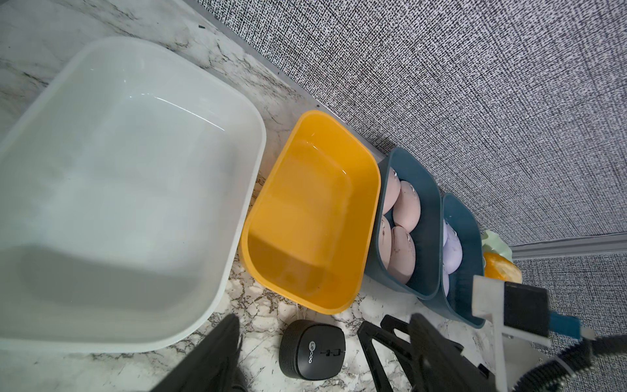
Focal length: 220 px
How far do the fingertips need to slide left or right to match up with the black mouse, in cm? left: 0.9
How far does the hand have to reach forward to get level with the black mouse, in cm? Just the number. 9.1
